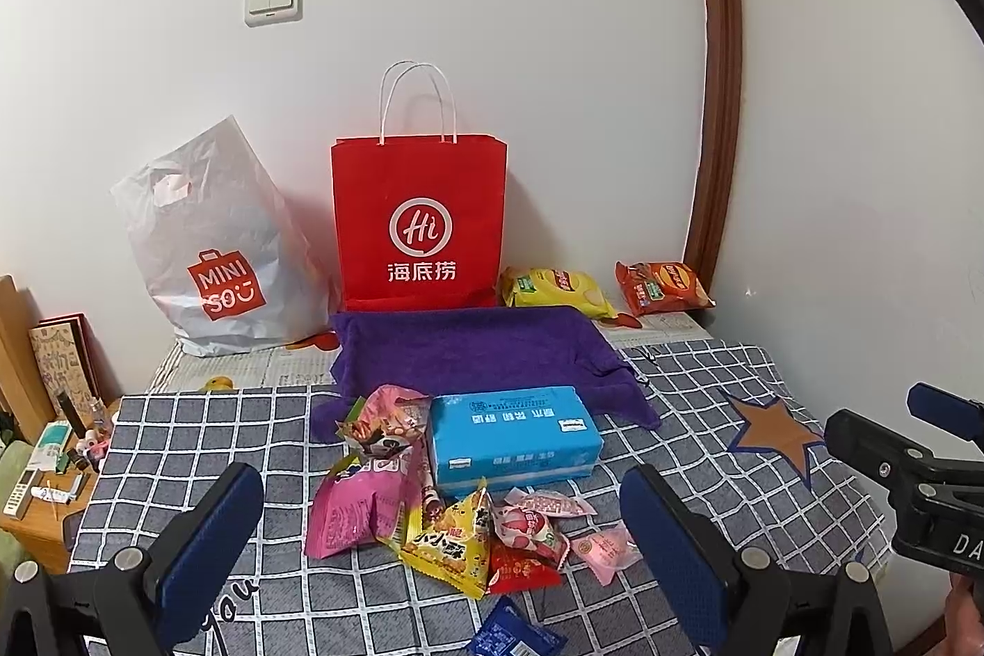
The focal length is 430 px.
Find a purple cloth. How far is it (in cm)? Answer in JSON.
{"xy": [474, 349], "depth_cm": 58.1}
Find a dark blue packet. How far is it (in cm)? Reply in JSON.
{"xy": [520, 648], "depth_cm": 24.1}
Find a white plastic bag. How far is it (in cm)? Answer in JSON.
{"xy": [223, 259], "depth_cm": 48.7}
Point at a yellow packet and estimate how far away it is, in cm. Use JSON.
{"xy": [450, 550], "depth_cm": 29.1}
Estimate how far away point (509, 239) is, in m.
0.721
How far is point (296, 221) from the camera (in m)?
0.640
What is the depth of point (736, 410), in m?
0.469
